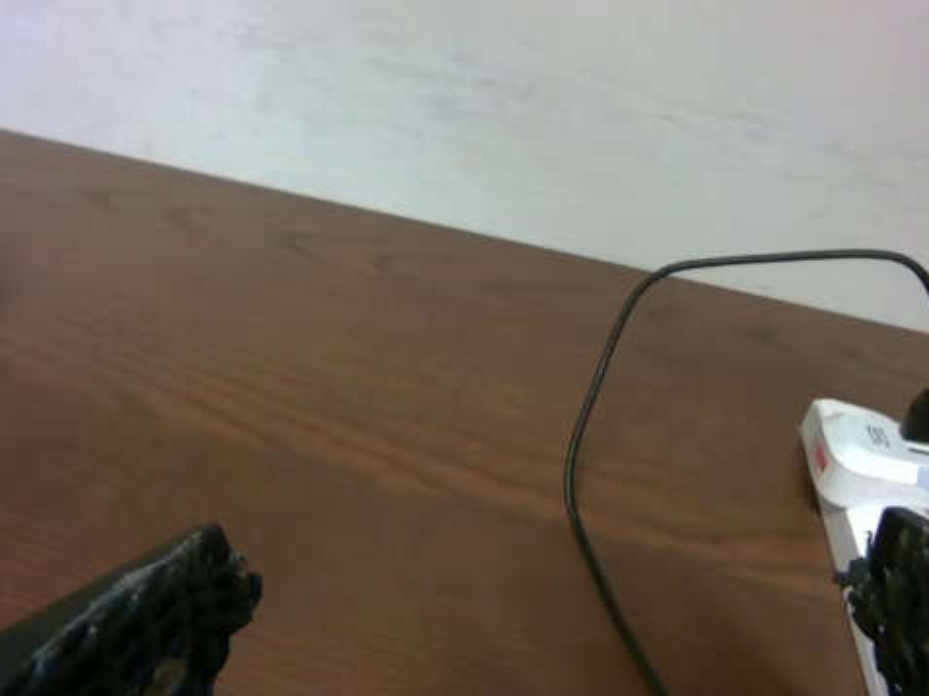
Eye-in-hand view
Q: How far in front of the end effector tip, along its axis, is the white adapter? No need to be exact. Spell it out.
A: one hundred ninety-three millimetres
